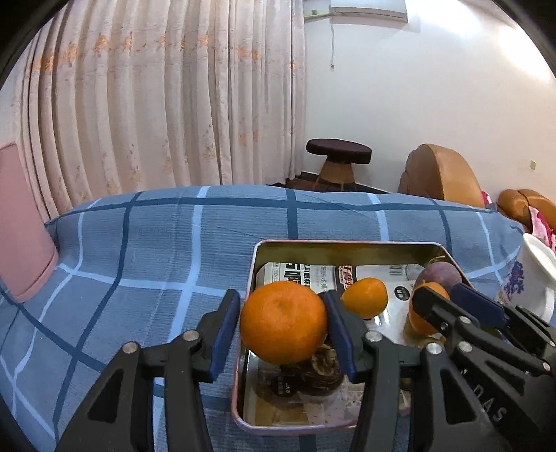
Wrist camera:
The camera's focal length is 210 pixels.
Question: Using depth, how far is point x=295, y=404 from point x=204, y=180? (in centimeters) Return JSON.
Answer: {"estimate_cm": 134.9}

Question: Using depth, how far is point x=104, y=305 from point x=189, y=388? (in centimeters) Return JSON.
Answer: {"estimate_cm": 20.2}

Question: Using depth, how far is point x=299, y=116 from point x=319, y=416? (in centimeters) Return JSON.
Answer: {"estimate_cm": 243.8}

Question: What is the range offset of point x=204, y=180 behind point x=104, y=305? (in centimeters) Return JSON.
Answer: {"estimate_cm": 110.6}

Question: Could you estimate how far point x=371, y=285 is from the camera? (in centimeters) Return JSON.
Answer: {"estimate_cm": 16.1}

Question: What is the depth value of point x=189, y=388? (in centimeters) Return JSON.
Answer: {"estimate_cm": 4.9}

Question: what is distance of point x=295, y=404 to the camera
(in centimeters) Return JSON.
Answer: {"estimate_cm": 11.3}

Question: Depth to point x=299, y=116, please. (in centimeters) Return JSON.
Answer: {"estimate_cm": 205.2}

